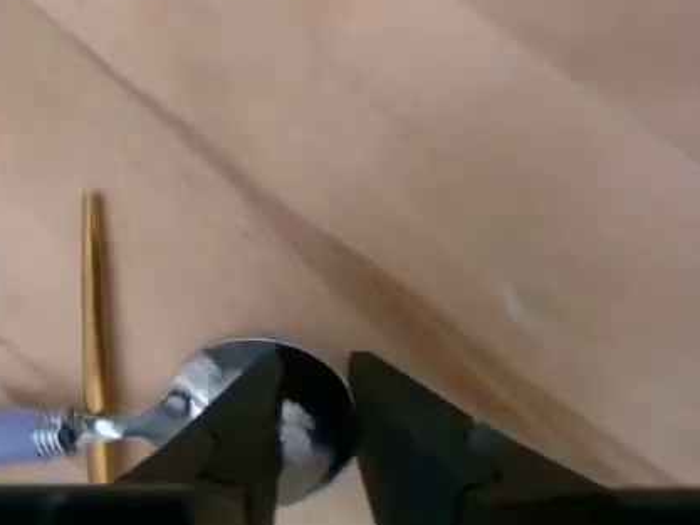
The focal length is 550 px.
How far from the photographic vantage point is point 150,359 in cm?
12.5

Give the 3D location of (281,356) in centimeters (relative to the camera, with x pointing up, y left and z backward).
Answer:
(-1.9, 1.4, -10.9)

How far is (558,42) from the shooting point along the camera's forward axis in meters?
0.096

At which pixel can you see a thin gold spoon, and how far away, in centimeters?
(93, 311), 12.4 centimeters

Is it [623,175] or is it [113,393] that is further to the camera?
[113,393]

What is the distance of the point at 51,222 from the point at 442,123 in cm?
9.3

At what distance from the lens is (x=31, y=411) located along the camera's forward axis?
0.136 m

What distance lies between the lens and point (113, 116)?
11.5cm

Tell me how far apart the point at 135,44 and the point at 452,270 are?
81 mm

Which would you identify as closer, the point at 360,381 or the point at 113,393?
the point at 360,381

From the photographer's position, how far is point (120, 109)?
0.376 ft

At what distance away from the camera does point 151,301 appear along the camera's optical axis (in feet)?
0.399

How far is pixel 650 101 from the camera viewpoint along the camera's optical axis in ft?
0.311

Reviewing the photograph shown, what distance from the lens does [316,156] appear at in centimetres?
10.8

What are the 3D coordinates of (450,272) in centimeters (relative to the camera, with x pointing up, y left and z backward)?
(-0.2, -1.9, -10.6)

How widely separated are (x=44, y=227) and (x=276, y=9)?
0.076 metres

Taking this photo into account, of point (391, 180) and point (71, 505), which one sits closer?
point (71, 505)

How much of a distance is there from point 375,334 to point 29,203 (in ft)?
0.295
